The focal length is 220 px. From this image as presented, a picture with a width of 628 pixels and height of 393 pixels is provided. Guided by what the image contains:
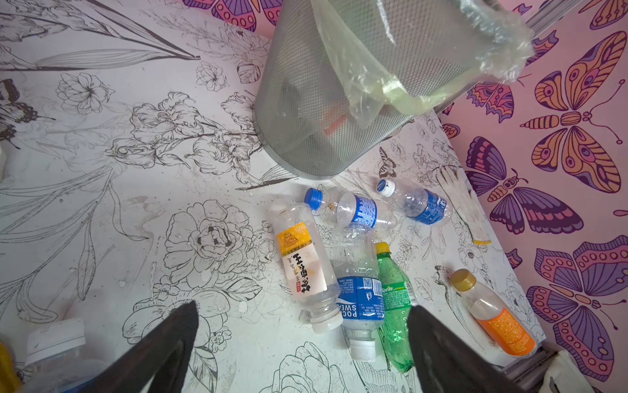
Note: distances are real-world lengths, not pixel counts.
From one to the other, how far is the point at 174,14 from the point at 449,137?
0.879 meters

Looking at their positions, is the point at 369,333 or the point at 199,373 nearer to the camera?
the point at 199,373

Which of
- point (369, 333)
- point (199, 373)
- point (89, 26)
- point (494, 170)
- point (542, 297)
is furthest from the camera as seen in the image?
point (494, 170)

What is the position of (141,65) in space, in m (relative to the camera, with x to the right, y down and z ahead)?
(-0.251, -0.185, 0.341)

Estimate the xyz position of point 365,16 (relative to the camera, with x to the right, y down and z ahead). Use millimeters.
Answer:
(51, -135, 181)

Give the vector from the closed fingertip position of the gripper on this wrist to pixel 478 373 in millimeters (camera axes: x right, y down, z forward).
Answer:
(49, -3, -33)

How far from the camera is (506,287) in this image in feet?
1.776

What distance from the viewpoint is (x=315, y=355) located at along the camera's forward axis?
0.928 feet

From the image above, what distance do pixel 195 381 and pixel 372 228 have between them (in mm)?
286

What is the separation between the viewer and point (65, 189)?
23.8cm

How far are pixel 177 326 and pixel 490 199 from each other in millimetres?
869

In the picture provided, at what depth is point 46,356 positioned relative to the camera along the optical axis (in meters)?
0.158

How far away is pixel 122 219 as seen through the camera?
25.0 centimetres

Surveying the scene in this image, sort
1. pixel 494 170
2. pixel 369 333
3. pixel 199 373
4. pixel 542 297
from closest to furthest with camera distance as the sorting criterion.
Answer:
pixel 199 373, pixel 369 333, pixel 542 297, pixel 494 170

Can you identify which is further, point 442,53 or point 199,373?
point 199,373

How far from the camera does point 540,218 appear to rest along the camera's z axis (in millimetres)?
582

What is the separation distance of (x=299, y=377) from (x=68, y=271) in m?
0.268

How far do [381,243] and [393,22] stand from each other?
11.32 inches

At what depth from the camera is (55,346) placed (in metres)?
0.162

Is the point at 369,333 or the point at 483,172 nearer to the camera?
the point at 369,333

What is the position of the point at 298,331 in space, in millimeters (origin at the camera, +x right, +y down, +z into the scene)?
(-6, 168, 285)

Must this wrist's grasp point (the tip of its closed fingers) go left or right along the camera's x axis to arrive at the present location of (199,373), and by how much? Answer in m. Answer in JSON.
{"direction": "left", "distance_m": 0.107}

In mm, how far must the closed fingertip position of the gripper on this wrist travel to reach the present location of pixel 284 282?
221

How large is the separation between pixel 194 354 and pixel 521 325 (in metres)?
0.547

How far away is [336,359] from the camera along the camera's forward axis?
0.293 m

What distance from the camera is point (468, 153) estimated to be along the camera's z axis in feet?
2.438

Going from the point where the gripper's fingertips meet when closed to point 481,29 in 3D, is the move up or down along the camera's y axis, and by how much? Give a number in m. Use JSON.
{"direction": "up", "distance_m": 0.161}
